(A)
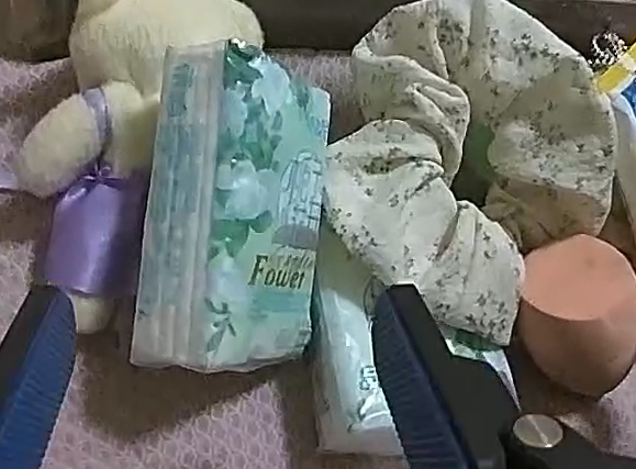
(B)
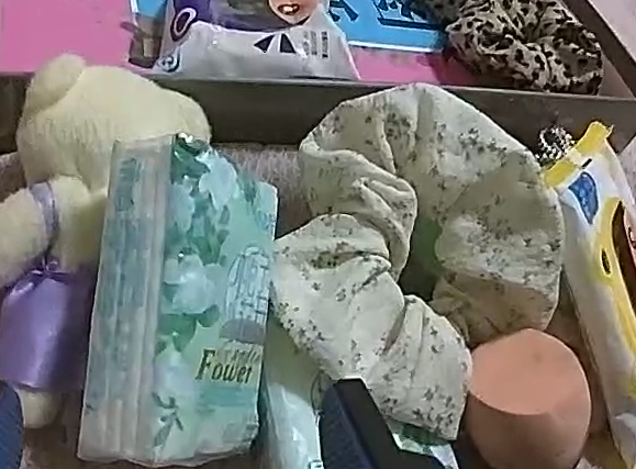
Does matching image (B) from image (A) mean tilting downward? No.
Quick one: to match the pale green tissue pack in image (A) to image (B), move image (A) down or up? Down.
